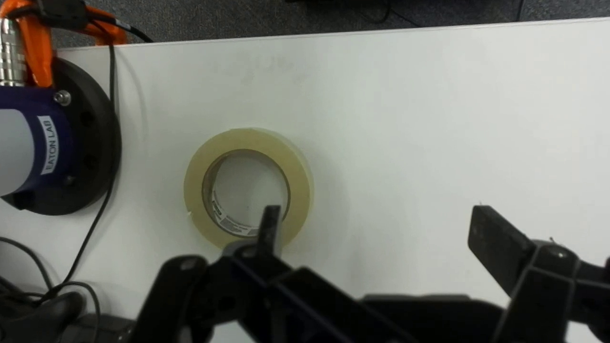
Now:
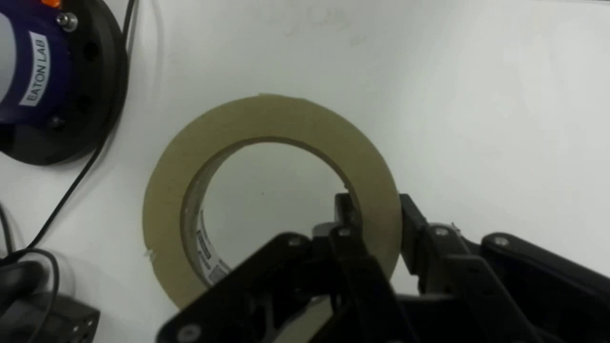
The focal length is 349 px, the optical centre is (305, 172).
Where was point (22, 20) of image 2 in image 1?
[29, 109]
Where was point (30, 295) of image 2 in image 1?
[76, 319]
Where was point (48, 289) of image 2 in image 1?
[89, 311]
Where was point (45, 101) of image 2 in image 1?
[59, 166]
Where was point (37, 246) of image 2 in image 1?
[71, 279]
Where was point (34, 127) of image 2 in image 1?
[51, 186]
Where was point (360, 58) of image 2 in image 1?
[303, 91]
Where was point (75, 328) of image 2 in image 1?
[120, 338]
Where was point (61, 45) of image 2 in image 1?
[61, 118]
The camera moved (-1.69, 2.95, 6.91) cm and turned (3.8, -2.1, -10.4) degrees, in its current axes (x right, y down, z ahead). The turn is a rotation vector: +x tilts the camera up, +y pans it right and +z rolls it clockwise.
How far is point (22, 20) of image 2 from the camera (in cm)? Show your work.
Same point in image 1: (29, 109)
Lens distortion: small
Corrected for the turn = (29, 109) rotated by (-3.8, 2.1, 10.4) degrees = (66, 88)
Shift in y = 88 - 20 = 68 px
Pixels from centre = 88 - 172 = -84 px
Depth = (focal length · move down - pixels from centre · move ahead) / shift = (349 · 2.95 - (-84) · 6.91) / 68 = (1029.55 - (-580.44)) / 68 = 1609.99 / 68 = 23.7 cm
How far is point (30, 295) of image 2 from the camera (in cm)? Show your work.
Same point in image 1: (76, 319)
Lens distortion: small
Corrected for the turn = (76, 319) rotated by (-3.8, 2.1, 10.4) degrees = (64, 300)
Shift in x = 64 - 30 = 34 px
Pixels from centre = 64 - 305 = -241 px
Depth = (focal length · move right - pixels from centre · move ahead) / shift = (349 · (-1.69) - (-241) · 6.91) / 34 = (-589.81 - (-1665.31)) / 34 = 1075.5 / 34 = 31.6 cm
